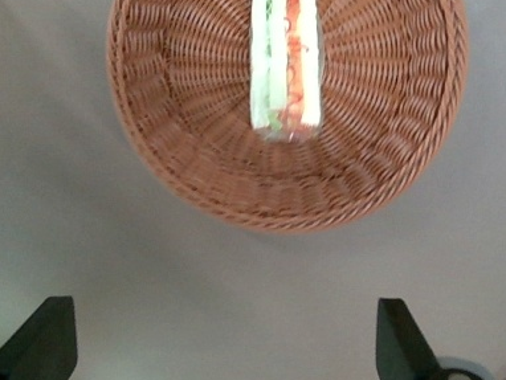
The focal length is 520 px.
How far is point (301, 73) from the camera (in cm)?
36.5
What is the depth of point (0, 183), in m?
0.529
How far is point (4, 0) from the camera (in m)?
0.480
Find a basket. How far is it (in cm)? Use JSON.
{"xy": [171, 81], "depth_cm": 47.3}
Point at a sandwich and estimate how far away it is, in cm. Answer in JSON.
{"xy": [284, 53], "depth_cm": 37.3}
